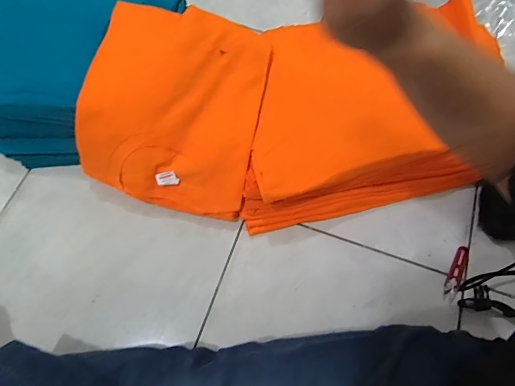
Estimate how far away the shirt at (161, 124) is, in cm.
60.3
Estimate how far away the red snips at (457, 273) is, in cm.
63.4
